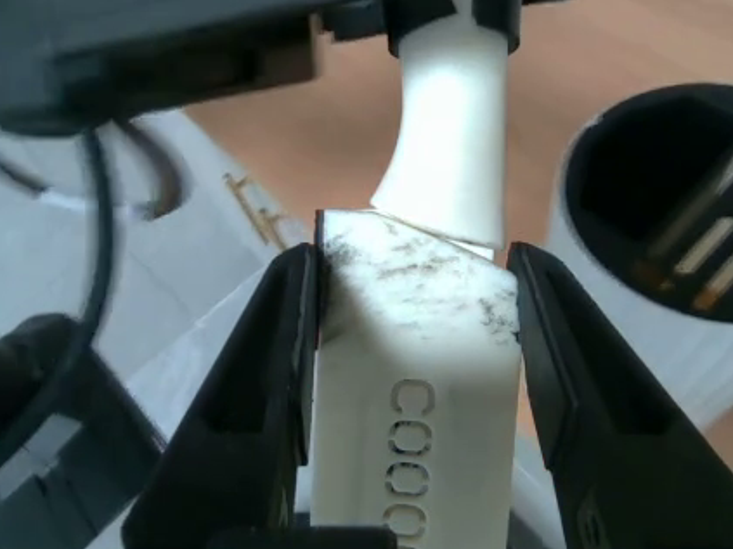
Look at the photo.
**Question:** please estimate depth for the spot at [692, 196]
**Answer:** 288 mm

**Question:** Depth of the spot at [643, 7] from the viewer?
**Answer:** 668 mm

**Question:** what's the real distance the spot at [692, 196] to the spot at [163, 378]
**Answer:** 1435 mm

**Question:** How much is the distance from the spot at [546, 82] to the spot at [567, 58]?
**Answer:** 46 mm

